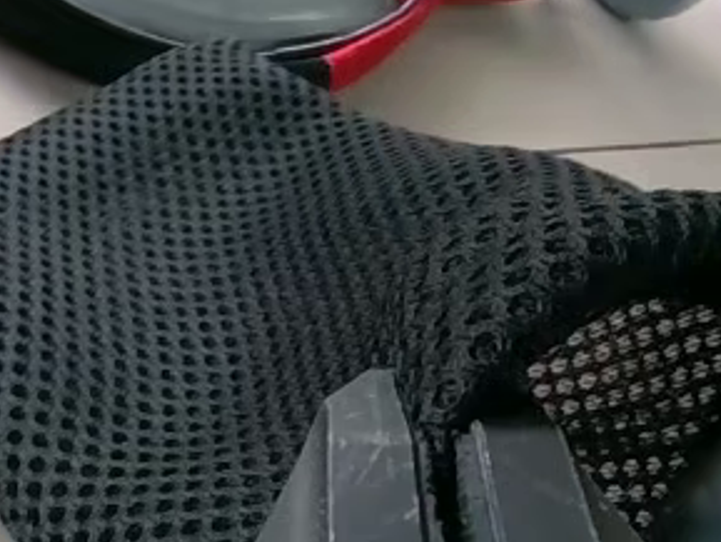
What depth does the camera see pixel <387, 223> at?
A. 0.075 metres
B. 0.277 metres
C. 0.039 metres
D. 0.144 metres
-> D
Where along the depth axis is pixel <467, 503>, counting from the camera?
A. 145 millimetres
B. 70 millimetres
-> B
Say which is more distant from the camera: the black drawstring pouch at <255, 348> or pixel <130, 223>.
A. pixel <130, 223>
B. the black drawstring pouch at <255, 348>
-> A
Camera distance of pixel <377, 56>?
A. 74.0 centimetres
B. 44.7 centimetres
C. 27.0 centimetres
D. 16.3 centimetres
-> C
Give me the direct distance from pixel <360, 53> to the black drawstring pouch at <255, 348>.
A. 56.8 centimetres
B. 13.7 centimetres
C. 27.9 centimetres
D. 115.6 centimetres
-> B
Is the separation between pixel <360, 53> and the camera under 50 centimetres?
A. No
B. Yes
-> B
